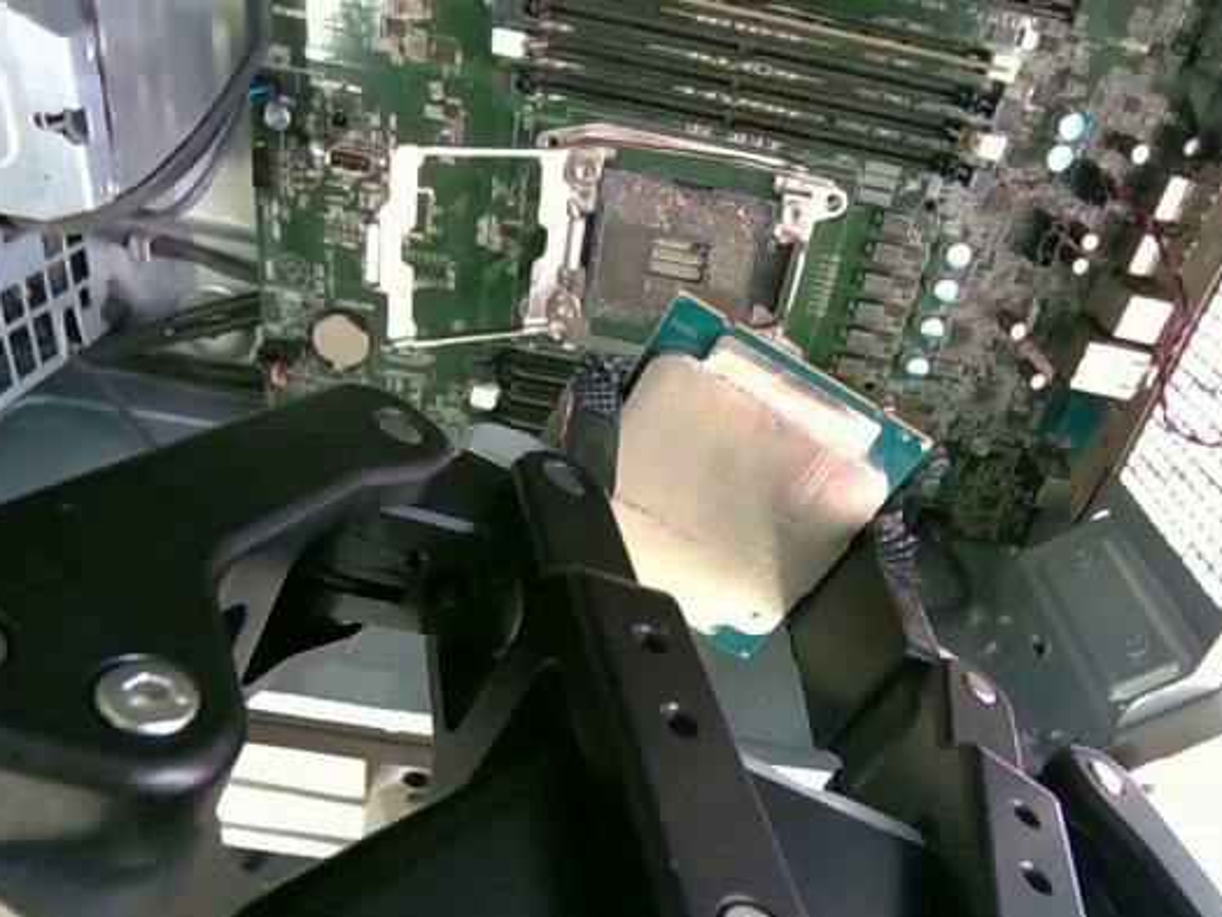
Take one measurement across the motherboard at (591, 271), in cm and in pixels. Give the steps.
True span ≈ 30.0 cm
Opposite edges: (264, 271), (1153, 271)
Apparent span = 1153 − 264 = 889 px
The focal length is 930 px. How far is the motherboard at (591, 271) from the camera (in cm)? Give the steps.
Distance from the camera = focal length × true span ÷ apparent span = 930 × 30.0 ÷ 889 = 31.4 cm
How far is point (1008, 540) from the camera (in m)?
0.379
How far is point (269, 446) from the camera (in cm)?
9.0
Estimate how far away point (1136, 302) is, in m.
0.294
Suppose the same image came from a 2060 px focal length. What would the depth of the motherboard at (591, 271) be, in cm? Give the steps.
Distance from the camera = focal length × true span ÷ apparent span = 2060 × 30.0 ÷ 889 = 69.5 cm
